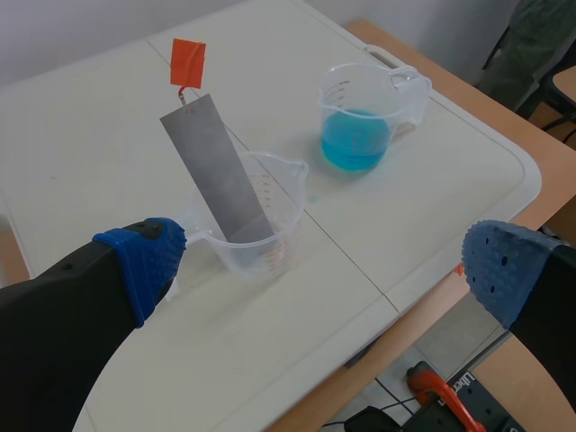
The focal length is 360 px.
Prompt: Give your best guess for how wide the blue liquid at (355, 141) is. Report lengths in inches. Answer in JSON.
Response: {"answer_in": 3}

